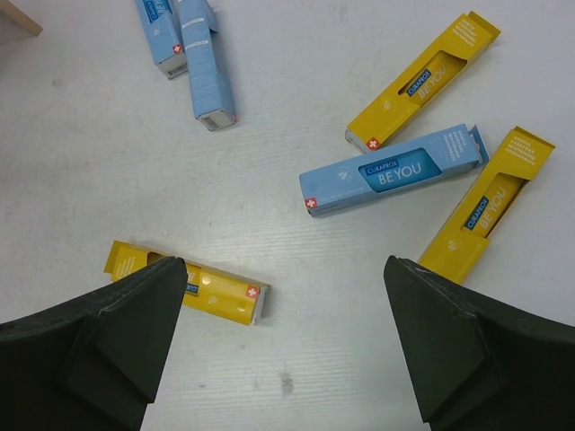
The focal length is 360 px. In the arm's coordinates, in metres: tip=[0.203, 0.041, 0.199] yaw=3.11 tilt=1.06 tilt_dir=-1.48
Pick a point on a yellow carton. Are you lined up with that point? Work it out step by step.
Yellow carton: at (470, 35)
Where the gripper would land if it went straight down: (323, 269)
Error right in the image ≈ 0.143 m
Error up in the image ≈ 0.217 m
Image right, in the arm's axes = (cos(yaw), sin(yaw)) = (cos(3.11), sin(3.11)) = (-1.000, 0.032)
Image up, in the arm's axes = (-sin(yaw), cos(yaw)) = (-0.032, -1.000)
Move = error right * image right + error up * image up = 0.143 * (-1.000, 0.032) + 0.217 * (-0.032, -1.000) = (-0.150, -0.212) m
Target = tip + move = (0.203, 0.041) + (-0.150, -0.212) = (0.053, -0.171) m
Length of the move = sqrt((-0.150)^2 + (-0.212)^2) = 0.260 m
Lined up (within 0.02 m)? 0.260 >= 0.02, so no
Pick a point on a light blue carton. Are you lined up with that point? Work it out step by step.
Light blue carton: at (158, 18)
Where the gripper would land if it went straight down: (323, 269)
Error right in the image ≈ -0.188 m
Error up in the image ≈ 0.290 m
Image right, in the arm's axes = (cos(yaw), sin(yaw)) = (cos(3.11), sin(3.11)) = (-1.000, 0.032)
Image up, in the arm's axes = (-sin(yaw), cos(yaw)) = (-0.032, -1.000)
Move = error right * image right + error up * image up = -0.188 * (-1.000, 0.032) + 0.290 * (-0.032, -1.000) = (0.179, -0.296) m
Target = tip + move = (0.203, 0.041) + (0.179, -0.296) = (0.382, -0.255) m
Length of the move = sqrt(0.179^2 + (-0.296)^2) = 0.346 m
Lined up (within 0.02 m)? 0.346 >= 0.02, so no
